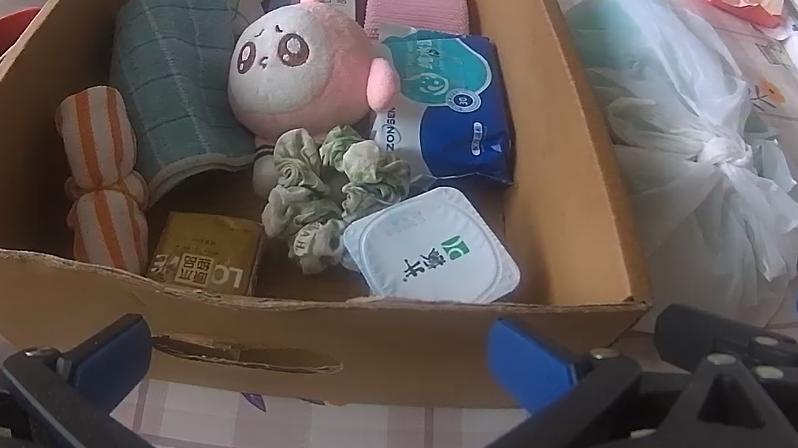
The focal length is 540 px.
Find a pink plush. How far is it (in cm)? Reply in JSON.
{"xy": [297, 74], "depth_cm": 29.4}
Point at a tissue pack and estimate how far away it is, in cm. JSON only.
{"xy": [453, 106], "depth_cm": 30.8}
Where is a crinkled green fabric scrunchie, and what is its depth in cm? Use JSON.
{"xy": [326, 187], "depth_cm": 28.4}
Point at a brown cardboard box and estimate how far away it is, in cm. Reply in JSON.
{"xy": [555, 62], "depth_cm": 24.5}
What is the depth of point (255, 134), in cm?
33.3
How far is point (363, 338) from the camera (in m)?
0.179
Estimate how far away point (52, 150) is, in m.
0.276
